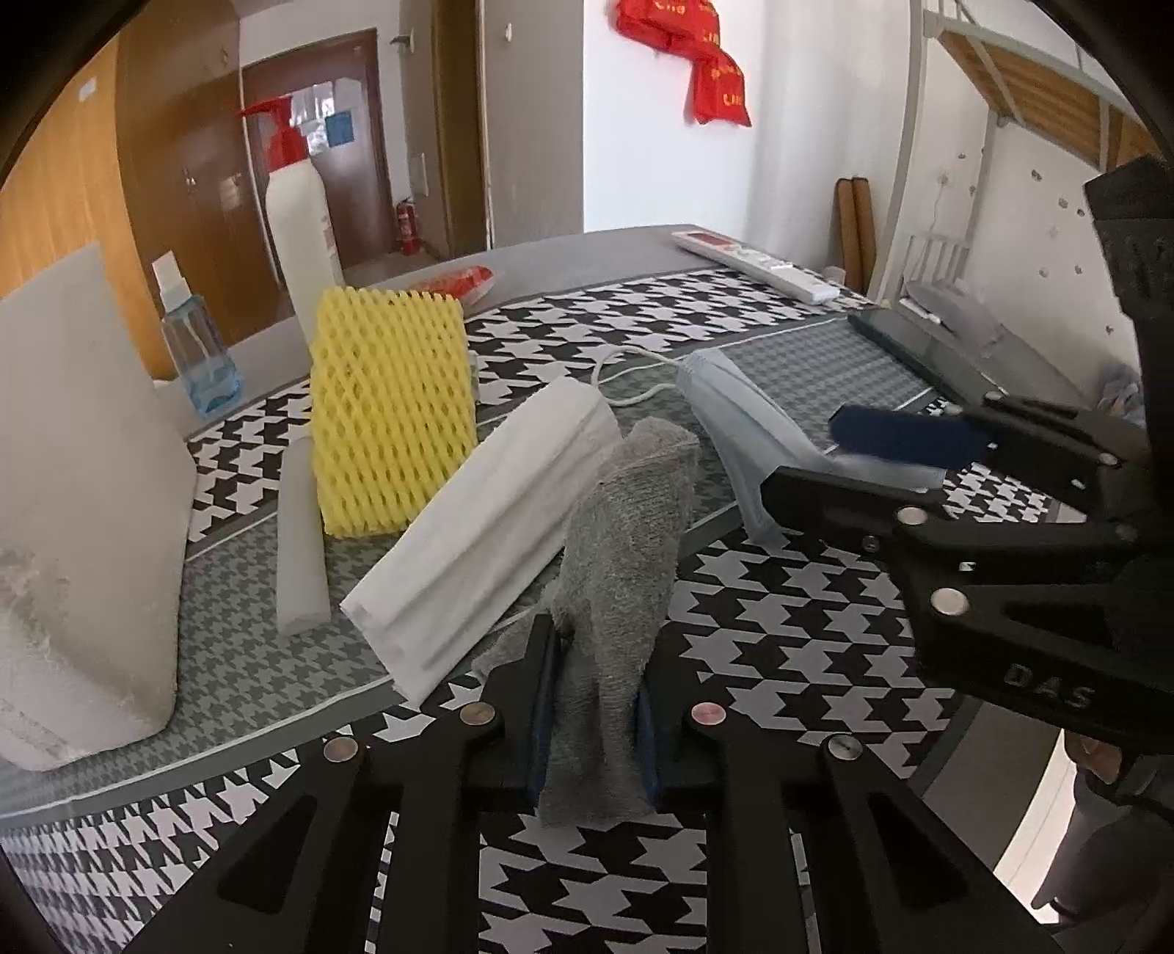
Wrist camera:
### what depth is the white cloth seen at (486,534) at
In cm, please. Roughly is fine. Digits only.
14

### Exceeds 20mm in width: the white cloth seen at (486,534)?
yes

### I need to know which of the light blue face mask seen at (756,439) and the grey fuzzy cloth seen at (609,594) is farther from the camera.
light blue face mask

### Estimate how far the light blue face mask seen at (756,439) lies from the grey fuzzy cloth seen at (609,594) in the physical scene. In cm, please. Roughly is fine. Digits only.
9

